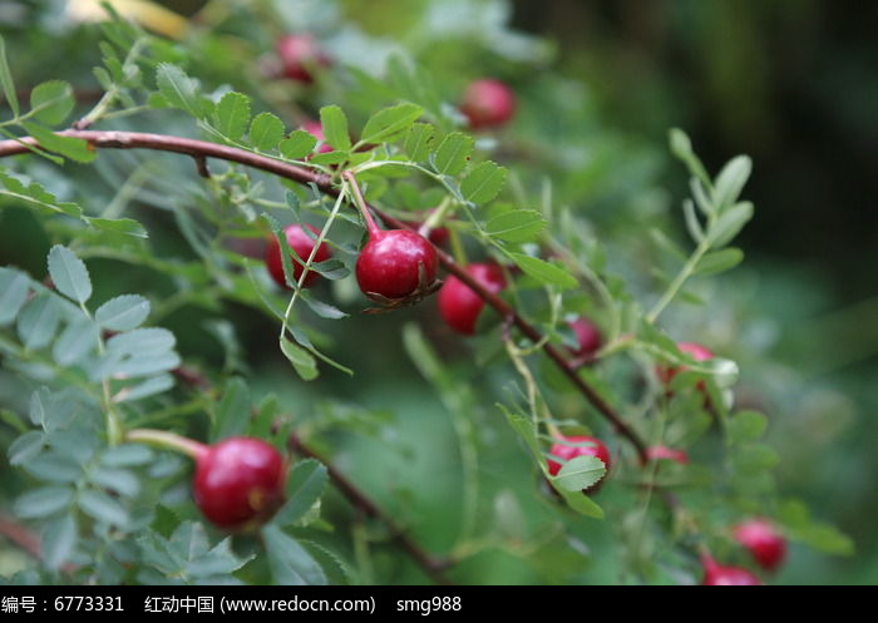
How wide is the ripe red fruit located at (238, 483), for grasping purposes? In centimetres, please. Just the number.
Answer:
1.3
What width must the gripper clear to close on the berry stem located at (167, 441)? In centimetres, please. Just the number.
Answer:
0.2
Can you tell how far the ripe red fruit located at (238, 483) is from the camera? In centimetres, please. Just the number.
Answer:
16.9
